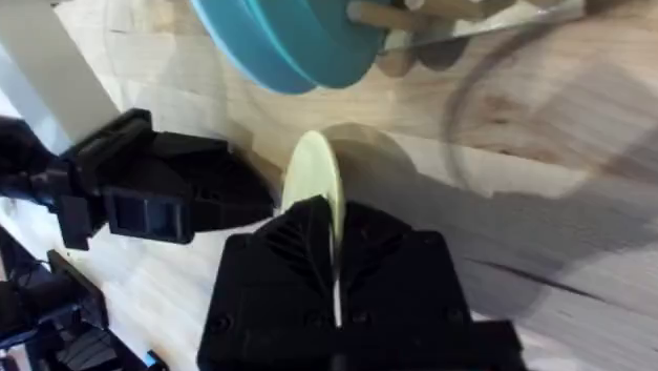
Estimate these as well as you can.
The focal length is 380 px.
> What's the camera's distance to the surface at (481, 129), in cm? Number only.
18.7
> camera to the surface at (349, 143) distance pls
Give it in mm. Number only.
237
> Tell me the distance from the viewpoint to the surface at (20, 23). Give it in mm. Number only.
222
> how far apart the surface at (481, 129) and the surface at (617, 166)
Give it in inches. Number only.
2.2
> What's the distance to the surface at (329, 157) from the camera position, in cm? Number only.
19.1
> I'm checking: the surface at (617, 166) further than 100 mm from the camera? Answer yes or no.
yes
